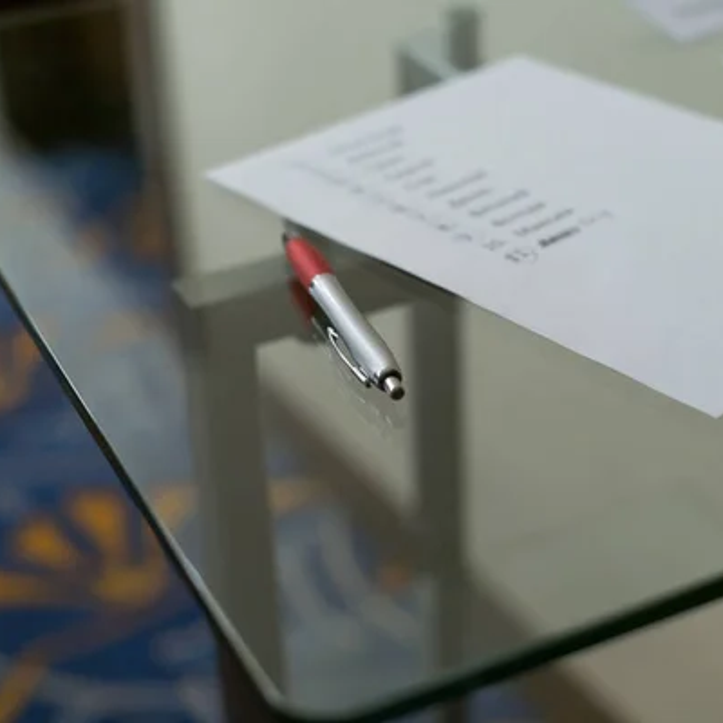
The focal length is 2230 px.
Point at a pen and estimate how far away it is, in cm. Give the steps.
Pixel: (346, 320)
Edge pixels: (288, 235), (398, 398)
Size in pixels = sqrt((398 - 288)^2 + (398 - 235)^2) = 197 px
True size ≈ 7.6 cm
Depth = focal length * true size / size in pixels = 2230 * 7.6 / 197 = 86.0 cm
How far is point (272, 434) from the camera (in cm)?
86.4
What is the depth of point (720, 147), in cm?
99.6
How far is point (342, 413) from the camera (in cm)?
86.9
